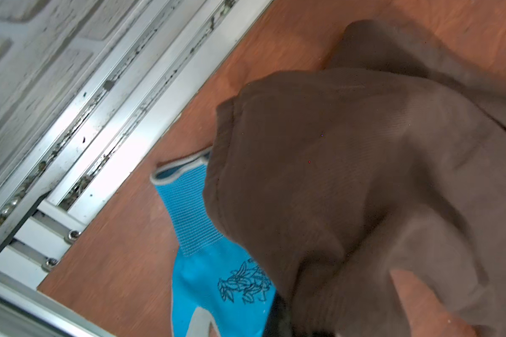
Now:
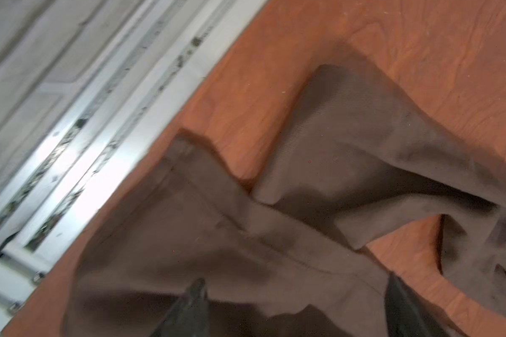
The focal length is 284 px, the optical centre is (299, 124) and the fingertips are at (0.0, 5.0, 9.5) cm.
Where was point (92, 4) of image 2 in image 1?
out of view
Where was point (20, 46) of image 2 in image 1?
out of view
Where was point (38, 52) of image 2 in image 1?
[75, 3]
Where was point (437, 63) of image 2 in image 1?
[480, 34]
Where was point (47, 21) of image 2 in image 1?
out of view
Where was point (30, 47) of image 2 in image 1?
out of view
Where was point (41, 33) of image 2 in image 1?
out of view
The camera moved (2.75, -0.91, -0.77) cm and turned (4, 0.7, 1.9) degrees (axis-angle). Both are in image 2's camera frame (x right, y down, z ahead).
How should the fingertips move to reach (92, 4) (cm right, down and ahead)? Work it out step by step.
In image 1: out of view, so can't triangulate
Depth by eye ≈ 19.6 cm
Right of the camera ≈ -14.3 cm
Down from the camera ≈ -7.8 cm
Offset = (right, down, depth) − fingertips = (-14.3, -7.8, 19.6) − (0.0, 5.0, 9.5) = (-14.3, -12.8, 10.1) cm
Is that point where the fingertips would close? no
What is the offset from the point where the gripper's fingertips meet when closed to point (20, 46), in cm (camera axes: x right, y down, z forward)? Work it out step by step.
In image 1: out of view, so can't triangulate
Depth by eye ≈ 16.7 cm
Right of the camera ≈ -16.5 cm
Down from the camera ≈ -4.3 cm
Offset = (right, down, depth) − fingertips = (-16.5, -4.3, 16.7) − (0.0, 5.0, 9.5) = (-16.5, -9.3, 7.2) cm
Is that point where the fingertips would close? no
